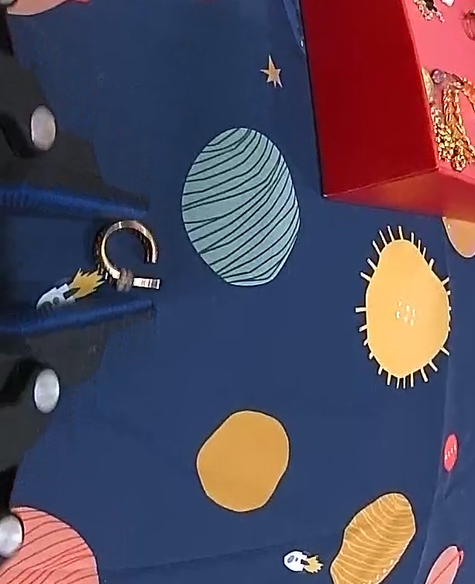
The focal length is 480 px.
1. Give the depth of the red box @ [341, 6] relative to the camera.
15.6 centimeters.
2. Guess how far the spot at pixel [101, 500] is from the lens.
11.9 centimeters.
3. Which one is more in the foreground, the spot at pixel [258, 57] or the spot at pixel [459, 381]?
The spot at pixel [258, 57].
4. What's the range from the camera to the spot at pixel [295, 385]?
16.2 centimeters.
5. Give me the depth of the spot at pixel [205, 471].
13.9 centimeters.
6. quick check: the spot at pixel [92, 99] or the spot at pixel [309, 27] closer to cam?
The spot at pixel [92, 99].
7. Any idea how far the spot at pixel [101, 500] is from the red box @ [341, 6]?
18.5 centimeters.
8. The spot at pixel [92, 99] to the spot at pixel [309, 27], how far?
10.0 centimeters.
